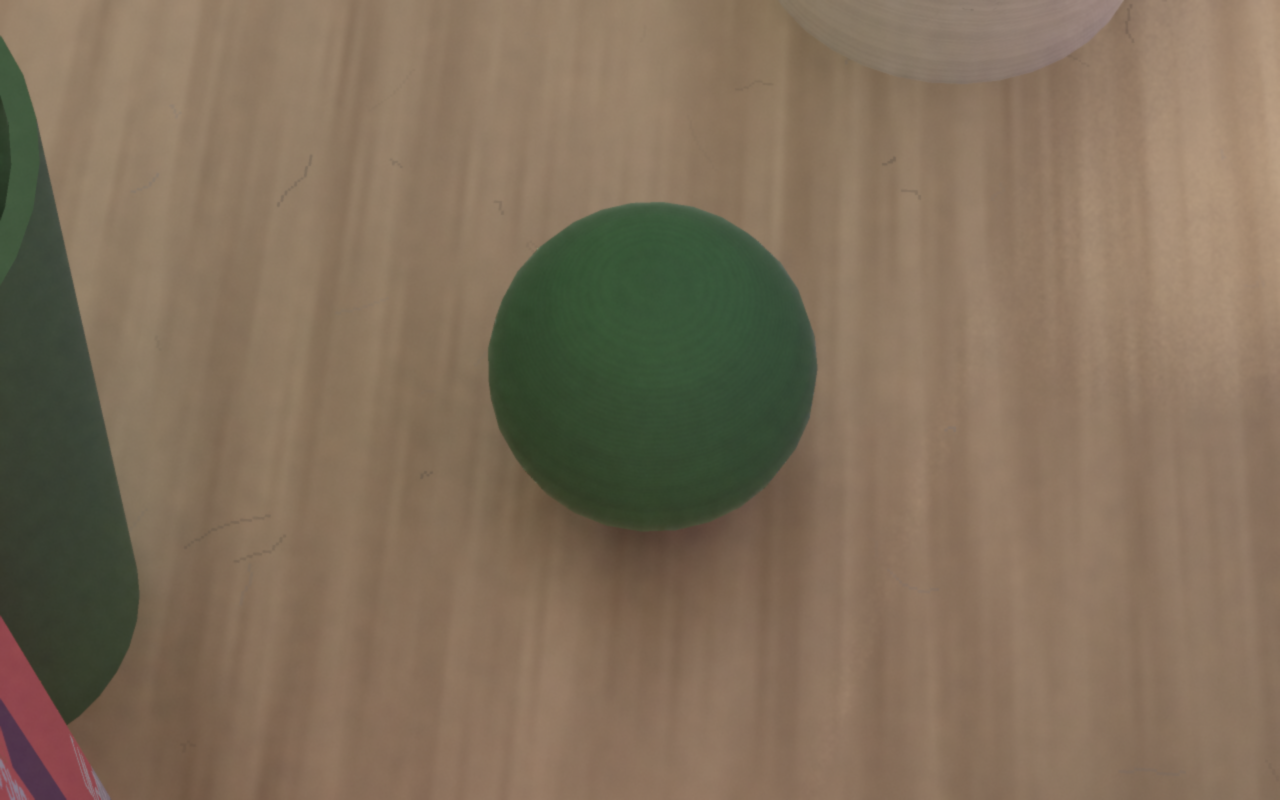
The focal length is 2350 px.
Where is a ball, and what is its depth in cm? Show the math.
Position in the image: (652, 366)
Endpoints: (624, 528), (678, 204)
Apparent span = √((678 - 624)² + (528 - 204)²) = 328 px
Physical span ≈ 4.6 cm
Distance from the camera = focal length × physical span / apparent span = 2350 × 4.6 / 328 = 33.0 cm
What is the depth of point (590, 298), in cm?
32.1
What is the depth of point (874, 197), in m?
0.383
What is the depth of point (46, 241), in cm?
25.8
